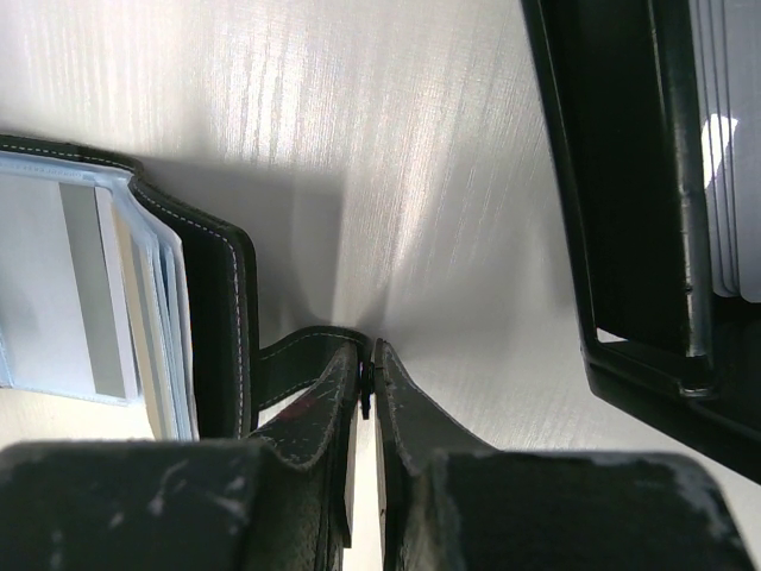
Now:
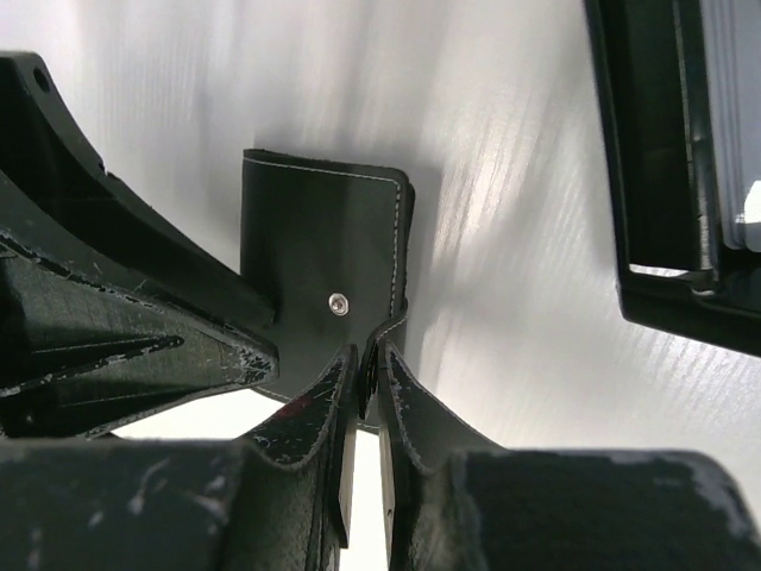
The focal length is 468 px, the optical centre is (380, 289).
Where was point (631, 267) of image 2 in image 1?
[599, 335]
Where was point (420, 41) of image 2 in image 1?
[311, 34]
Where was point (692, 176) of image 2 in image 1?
[678, 238]
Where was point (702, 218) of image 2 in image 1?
[691, 294]
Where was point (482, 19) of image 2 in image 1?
[387, 2]
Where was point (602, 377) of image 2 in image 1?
[571, 427]
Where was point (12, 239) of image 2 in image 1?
out of view
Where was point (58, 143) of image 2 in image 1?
moved
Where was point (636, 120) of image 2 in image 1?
[597, 153]
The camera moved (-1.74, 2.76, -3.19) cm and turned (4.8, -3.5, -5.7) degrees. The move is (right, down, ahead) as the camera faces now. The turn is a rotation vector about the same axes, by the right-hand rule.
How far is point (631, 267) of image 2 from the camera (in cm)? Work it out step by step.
Match in image 1: (599, 335)
Lens distortion: small
Without the rotation = (599, 335) rotated by (-4.8, 3.5, 5.7) degrees = (630, 401)
Shift in y = 401 - 267 = 134 px
Pixels from centre = 401 - 289 = 112 px
Depth = (focal length × move down - pixels from centre × move ahead) / shift = (468 × 2.76 - 112 × (-3.19)) / 134 = (1291.68 - (-357.28)) / 134 = 1648.96 / 134 = 12.3 cm
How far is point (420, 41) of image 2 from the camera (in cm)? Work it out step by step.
Match in image 1: (311, 34)
Lens distortion: small
Without the rotation = (311, 34) rotated by (-4.8, 3.5, 5.7) degrees = (365, 80)
Shift in x = 365 - 420 = -55 px
Pixels from centre = 365 - 380 = -15 px
Depth = (focal length × move right - pixels from centre × move ahead) / shift = (468 × (-1.74) - (-15) × (-3.19)) / (-55) = (-814.32 - 47.85) / (-55) = -862.17 / (-55) = 15.7 cm
